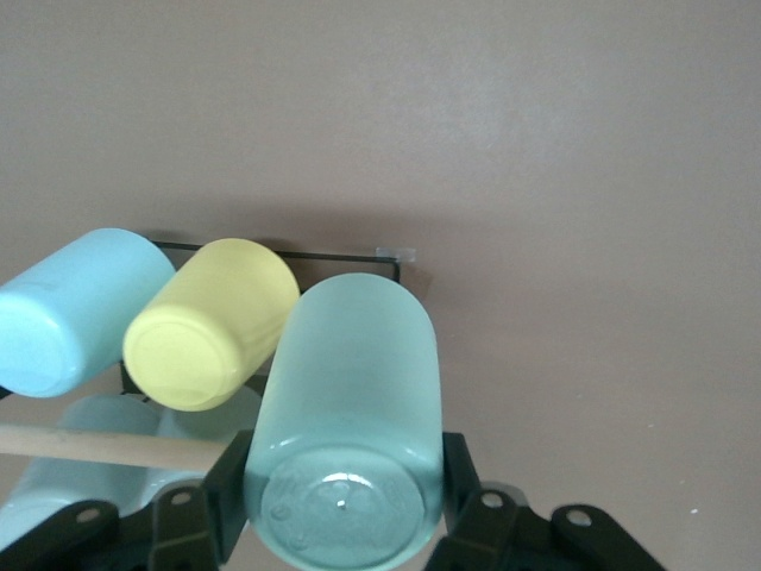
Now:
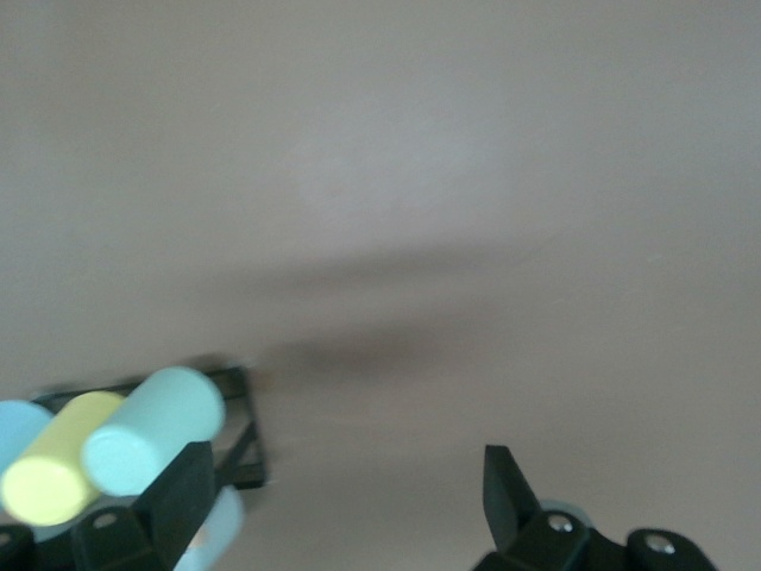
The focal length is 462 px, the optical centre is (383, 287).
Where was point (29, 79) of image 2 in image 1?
out of view
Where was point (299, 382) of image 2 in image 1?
[466, 294]
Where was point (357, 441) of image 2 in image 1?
[513, 384]
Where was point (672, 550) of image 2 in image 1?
on the gripper
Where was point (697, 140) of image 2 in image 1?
out of view
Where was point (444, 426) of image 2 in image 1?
[626, 388]
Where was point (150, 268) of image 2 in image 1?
[313, 94]
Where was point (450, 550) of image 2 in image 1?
hidden
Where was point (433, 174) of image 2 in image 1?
[742, 49]
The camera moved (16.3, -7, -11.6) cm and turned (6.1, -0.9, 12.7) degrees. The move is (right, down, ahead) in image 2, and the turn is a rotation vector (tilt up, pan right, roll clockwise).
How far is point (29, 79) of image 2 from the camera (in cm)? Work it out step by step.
Match in image 1: out of view, so can't triangulate
Depth ≈ 42.7 cm
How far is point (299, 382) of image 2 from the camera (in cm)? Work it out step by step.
Match in image 1: (466, 294)
Lens distortion: small
With the camera's turn undone = (466, 294) rotated by (-6.1, 0.9, -12.7) degrees = (479, 324)
Parallax in x = 479 - 299 = 180 px
Pixels from centre = 479 - 383 = 96 px
Depth = (focal length · move right - pixels from centre · move ahead) / parallax = (462 · 16.3 - 96 · (-11.6)) / 180 = (7530.6 - (-1113.6)) / 180 = 8644.2 / 180 = 48.0 cm
